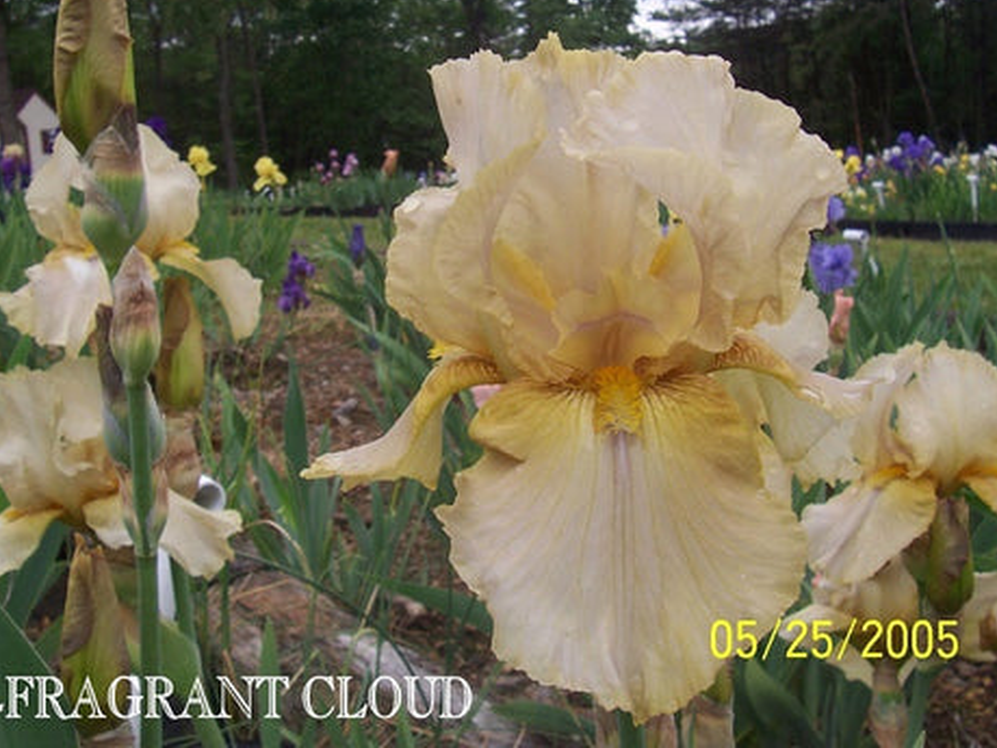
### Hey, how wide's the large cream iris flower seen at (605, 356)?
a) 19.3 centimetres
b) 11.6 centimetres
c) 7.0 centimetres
b)

